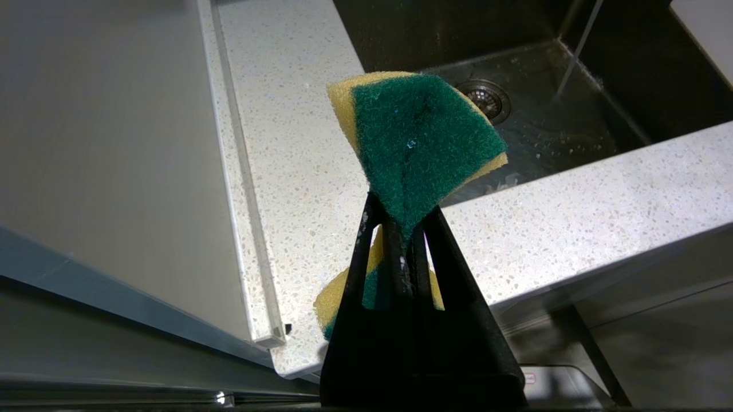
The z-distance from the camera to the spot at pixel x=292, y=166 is 0.353 meters.
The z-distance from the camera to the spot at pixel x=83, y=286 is 0.119 meters.
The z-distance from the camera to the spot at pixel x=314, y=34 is 0.435 meters.
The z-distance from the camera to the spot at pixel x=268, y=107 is 0.383 meters.
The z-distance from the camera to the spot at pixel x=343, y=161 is 0.358 meters.
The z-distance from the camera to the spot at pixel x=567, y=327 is 1.107 meters.
